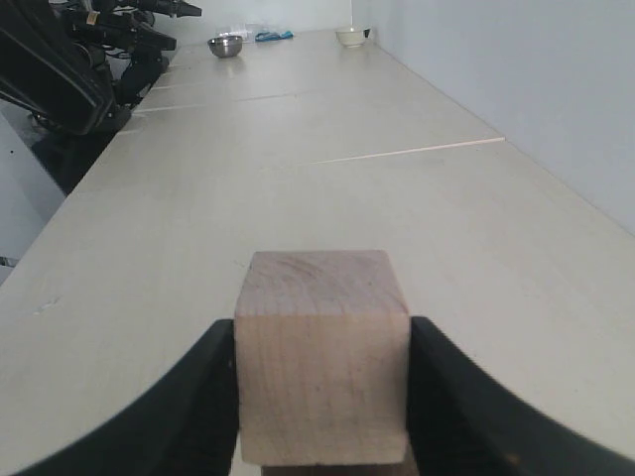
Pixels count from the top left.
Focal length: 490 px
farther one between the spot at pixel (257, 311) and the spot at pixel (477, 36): the spot at pixel (477, 36)
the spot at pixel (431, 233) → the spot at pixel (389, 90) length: 602 mm
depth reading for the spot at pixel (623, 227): 539 mm
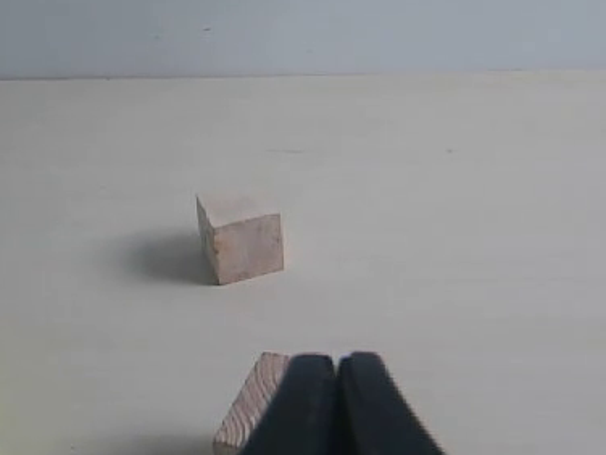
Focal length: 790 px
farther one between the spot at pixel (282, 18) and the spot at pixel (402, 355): the spot at pixel (282, 18)
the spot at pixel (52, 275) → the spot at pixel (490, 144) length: 308 mm
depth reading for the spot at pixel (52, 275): 457 mm
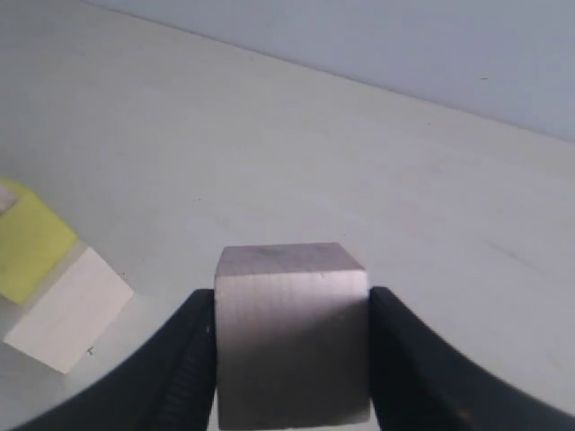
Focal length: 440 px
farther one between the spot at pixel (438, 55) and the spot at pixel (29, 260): the spot at pixel (438, 55)
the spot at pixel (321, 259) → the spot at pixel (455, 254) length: 276 mm
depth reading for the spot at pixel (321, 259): 119 mm
